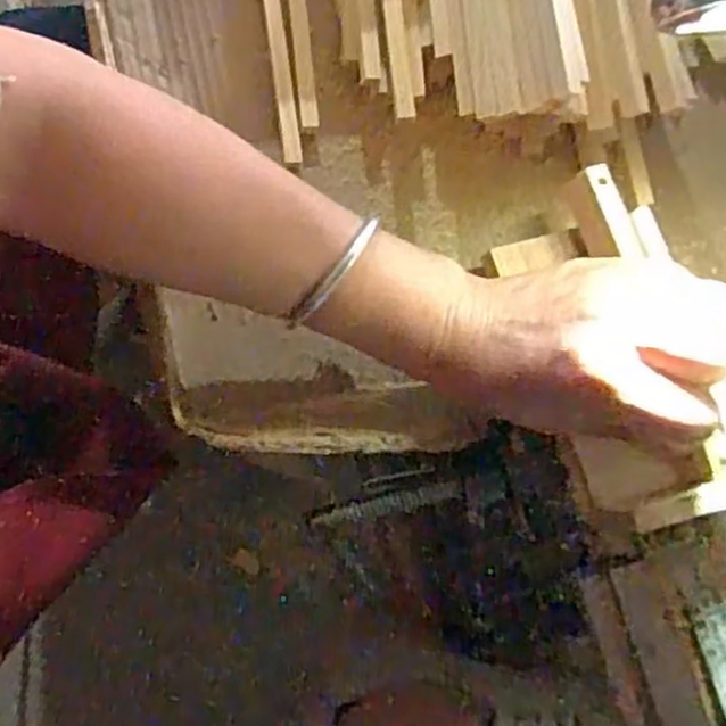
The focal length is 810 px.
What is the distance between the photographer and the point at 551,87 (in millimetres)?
426

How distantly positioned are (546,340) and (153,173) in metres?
0.189

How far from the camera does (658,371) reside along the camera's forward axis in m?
0.376

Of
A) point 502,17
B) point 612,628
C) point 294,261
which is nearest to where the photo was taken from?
point 294,261

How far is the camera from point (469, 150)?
0.495 metres

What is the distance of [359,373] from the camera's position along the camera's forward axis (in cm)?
46.9

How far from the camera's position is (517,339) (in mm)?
395

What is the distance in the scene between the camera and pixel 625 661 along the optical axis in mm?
505

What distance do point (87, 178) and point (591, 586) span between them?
353mm

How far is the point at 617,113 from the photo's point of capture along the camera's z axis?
0.463 metres

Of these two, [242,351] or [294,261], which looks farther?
[242,351]

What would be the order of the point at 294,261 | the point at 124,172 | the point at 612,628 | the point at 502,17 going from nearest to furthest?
the point at 124,172
the point at 294,261
the point at 502,17
the point at 612,628

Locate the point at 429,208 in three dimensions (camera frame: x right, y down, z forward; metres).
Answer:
(0.038, -0.093, 0.488)

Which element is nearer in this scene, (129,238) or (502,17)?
(129,238)

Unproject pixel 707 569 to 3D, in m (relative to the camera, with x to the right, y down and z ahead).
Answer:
(0.181, 0.106, 0.509)

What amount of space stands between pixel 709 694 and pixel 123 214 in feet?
1.322

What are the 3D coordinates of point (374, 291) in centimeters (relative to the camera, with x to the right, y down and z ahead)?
(0.5, -3.6, 39.9)

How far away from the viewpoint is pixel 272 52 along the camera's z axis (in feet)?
1.550

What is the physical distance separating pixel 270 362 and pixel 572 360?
165 mm

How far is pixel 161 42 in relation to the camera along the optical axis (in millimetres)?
467

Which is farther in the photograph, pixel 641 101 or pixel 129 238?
pixel 641 101

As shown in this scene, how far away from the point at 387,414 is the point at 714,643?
0.210m

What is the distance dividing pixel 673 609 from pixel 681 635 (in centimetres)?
1.5
